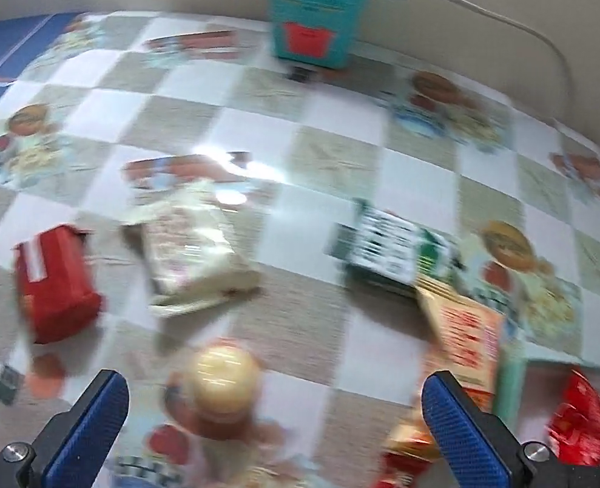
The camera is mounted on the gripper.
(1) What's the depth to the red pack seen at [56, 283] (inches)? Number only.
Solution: 7.0
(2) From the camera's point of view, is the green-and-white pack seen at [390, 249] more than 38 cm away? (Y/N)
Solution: N
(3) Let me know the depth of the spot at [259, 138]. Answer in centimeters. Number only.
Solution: 27.5
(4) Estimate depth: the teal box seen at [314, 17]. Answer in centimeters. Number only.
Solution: 27.1
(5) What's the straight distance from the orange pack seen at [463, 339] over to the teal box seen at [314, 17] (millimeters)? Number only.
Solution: 266
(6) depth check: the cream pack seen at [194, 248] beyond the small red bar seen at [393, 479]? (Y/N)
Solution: Y
